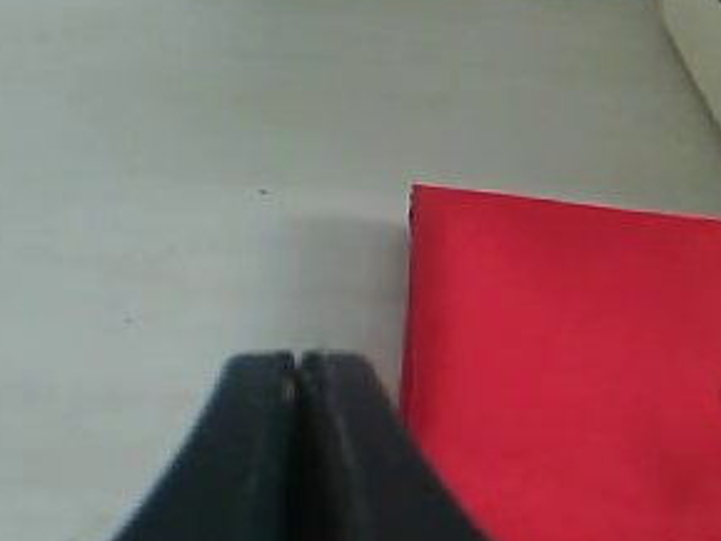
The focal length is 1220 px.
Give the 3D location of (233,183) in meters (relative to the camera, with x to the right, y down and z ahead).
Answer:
(-0.054, -0.037, 0.520)

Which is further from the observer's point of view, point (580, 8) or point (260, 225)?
point (580, 8)

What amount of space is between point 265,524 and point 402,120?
0.49 m

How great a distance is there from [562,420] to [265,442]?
30.5 centimetres

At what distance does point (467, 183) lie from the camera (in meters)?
0.53

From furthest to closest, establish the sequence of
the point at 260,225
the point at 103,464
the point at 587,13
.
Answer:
the point at 587,13
the point at 260,225
the point at 103,464

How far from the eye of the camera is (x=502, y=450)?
38.2 centimetres

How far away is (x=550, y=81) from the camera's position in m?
0.62

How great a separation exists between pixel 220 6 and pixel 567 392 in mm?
354

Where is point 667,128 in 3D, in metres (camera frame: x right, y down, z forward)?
(0.143, -0.067, 0.580)

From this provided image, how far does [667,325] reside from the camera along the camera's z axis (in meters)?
0.43

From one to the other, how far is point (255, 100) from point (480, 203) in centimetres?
15.1

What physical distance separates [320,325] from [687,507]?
139 mm

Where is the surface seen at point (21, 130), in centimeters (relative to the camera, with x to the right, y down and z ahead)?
(-15.4, -6.3, 54.6)

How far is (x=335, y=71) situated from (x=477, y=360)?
0.24 meters

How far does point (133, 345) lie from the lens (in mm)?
431

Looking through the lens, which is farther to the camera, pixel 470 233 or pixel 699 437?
pixel 470 233

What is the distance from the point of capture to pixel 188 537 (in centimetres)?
8.5

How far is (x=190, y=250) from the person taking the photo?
48.0 centimetres

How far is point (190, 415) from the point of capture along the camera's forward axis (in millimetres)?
405

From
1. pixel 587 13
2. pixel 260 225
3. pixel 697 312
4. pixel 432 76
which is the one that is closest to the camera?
pixel 697 312

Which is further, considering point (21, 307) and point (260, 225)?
point (260, 225)

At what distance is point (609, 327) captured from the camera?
1.408ft
